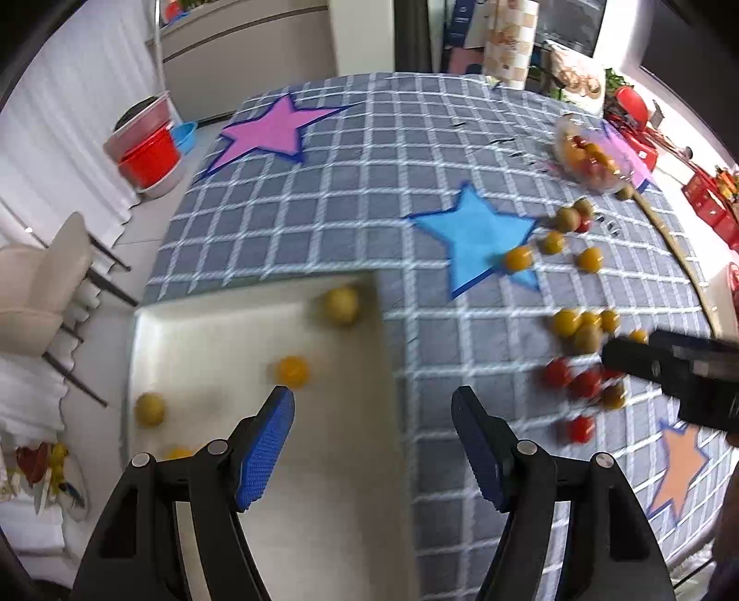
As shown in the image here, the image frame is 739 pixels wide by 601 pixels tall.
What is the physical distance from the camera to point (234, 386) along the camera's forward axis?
0.615 ft

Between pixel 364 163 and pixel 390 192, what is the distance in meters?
0.054

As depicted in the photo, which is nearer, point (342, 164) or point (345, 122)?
point (342, 164)

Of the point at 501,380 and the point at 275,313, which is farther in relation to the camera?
the point at 275,313

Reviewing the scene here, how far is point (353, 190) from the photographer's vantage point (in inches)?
10.23

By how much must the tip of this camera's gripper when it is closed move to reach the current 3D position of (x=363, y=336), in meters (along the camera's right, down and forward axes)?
(-0.006, -0.020, 0.069)

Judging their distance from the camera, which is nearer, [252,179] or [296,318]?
[296,318]

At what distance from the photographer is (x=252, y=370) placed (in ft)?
0.631

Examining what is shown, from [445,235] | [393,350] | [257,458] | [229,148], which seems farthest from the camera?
[229,148]

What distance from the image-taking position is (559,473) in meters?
0.061

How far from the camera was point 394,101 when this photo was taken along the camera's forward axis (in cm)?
34.0

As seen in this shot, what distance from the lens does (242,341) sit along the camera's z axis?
0.202 m

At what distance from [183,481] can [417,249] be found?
0.718 feet

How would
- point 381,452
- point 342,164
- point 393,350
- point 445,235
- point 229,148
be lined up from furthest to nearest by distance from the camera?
point 229,148, point 342,164, point 445,235, point 393,350, point 381,452

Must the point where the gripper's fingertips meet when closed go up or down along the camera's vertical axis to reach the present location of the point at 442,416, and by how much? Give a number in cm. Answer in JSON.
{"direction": "down", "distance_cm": 3.2}

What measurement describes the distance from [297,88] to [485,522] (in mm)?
631

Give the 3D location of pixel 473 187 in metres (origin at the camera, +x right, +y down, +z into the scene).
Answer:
(0.103, -0.131, 0.257)

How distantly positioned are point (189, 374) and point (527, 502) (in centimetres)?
23.2

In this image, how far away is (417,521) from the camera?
0.491 feet

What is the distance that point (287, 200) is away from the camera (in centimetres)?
26.0

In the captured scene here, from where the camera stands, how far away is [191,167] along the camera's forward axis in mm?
1205

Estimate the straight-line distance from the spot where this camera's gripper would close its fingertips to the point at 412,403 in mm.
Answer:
63

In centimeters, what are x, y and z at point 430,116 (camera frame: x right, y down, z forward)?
(8.0, -27.6, 32.0)

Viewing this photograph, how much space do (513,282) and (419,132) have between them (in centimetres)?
22.6

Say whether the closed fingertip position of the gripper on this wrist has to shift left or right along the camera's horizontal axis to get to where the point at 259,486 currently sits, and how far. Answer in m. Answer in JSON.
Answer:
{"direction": "left", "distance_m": 0.034}

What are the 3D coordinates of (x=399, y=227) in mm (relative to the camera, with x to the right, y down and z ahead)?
(24, -77, 239)

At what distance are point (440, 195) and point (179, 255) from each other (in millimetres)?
273
